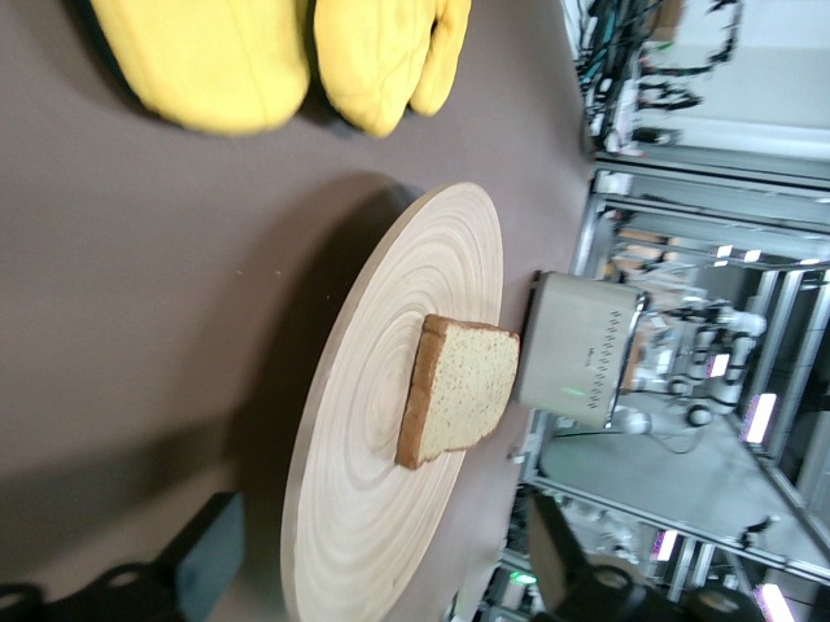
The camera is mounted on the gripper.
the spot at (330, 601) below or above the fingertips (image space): Below.
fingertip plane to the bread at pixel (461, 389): 233 mm.
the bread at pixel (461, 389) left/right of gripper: Right.
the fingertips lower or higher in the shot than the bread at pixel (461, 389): Lower.
